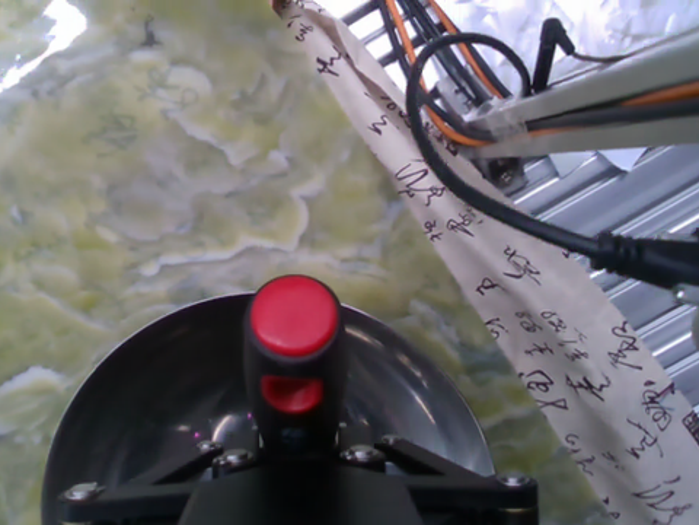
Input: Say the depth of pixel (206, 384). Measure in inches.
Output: 18 in.
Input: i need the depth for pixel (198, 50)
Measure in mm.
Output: 488 mm.
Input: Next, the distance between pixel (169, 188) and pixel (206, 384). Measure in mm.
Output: 155 mm.
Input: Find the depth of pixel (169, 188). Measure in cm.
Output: 50 cm.
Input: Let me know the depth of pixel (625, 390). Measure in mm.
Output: 515 mm.
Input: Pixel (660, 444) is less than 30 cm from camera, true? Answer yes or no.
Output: No.
